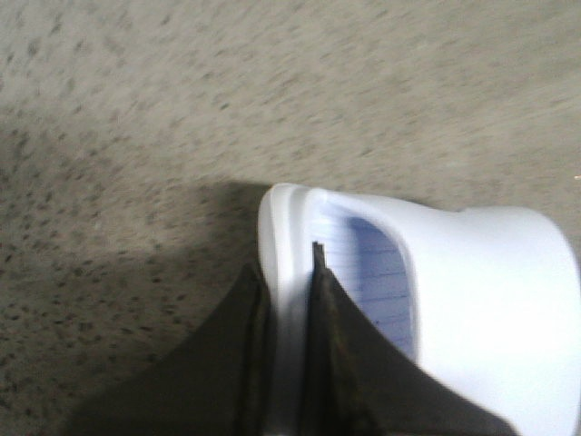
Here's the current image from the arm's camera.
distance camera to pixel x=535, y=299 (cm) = 18.6
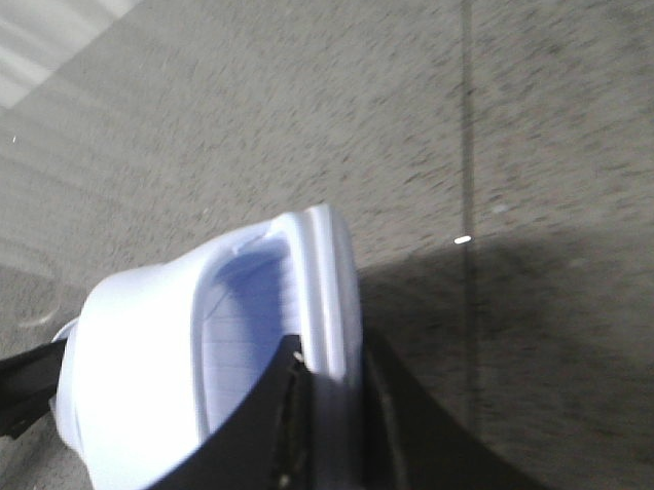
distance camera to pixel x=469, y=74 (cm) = 26.0
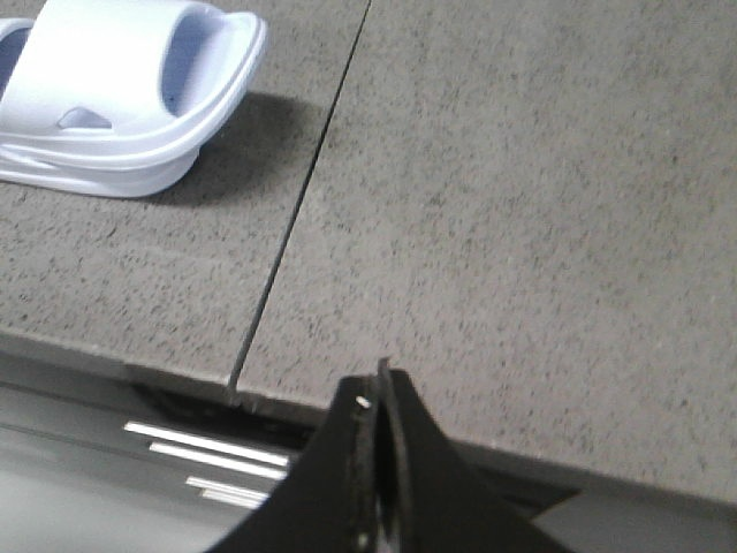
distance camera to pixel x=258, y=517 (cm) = 6.9
